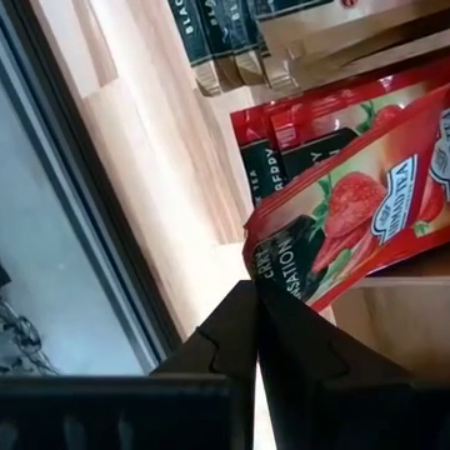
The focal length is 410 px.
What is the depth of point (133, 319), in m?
0.30
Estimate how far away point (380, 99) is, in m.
0.12
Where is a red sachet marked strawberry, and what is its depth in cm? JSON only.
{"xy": [359, 191], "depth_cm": 11.8}
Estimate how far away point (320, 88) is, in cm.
12.4
